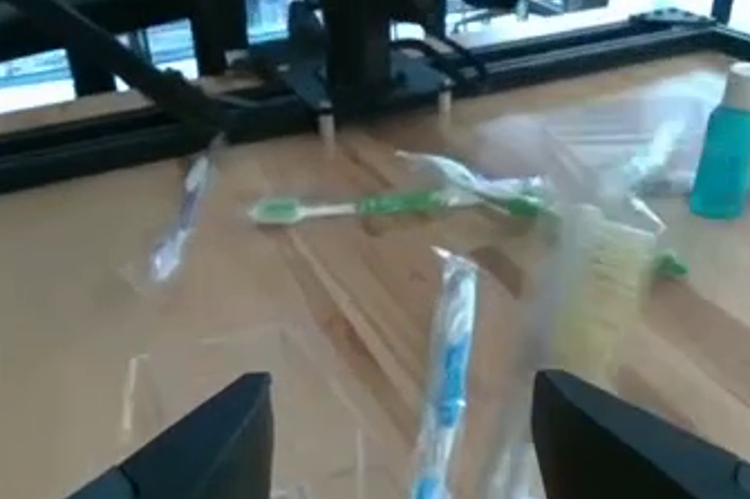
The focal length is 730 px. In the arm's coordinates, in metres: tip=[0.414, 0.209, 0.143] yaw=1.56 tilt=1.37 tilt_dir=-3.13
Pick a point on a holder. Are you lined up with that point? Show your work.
Holder: at (327, 486)
Spot straight below the gripper: below the picture
Gap right in the picture ~ -0.035 m
Gap up in the picture ~ 0.112 m
Picture right, in the arm's axes = (cos(yaw), sin(yaw)) = (cos(1.56), sin(1.56)) = (0.011, 1.000)
Picture up, in the arm's axes = (-sin(yaw), cos(yaw)) = (-1.000, 0.011)
Move = gap right * picture right + gap up * picture up = -0.035 * (0.011, 1.000) + 0.112 * (-1.000, 0.011) = (-0.112, -0.034) m
Goal = tip + move = (0.414, 0.209) + (-0.112, -0.034) = (0.302, 0.175) m
Distance to move = sqrt((-0.112)**2 + (-0.034)**2) = 0.117 m
Lined up (within 0.02 m)? 0.117 >= 0.02, so no
